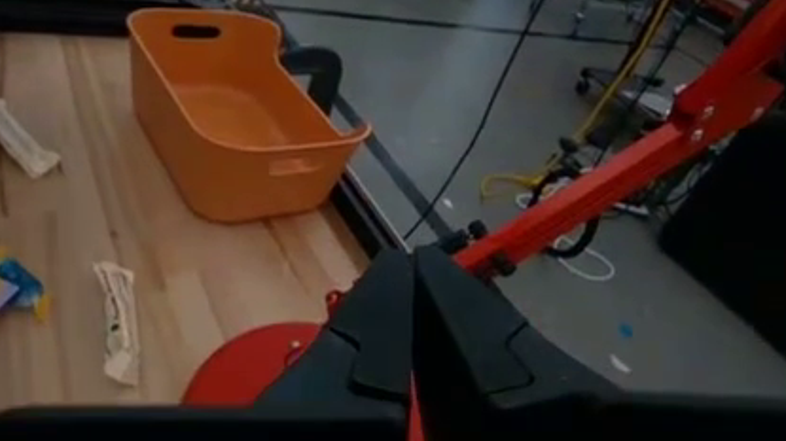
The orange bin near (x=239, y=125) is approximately 22cm in width.
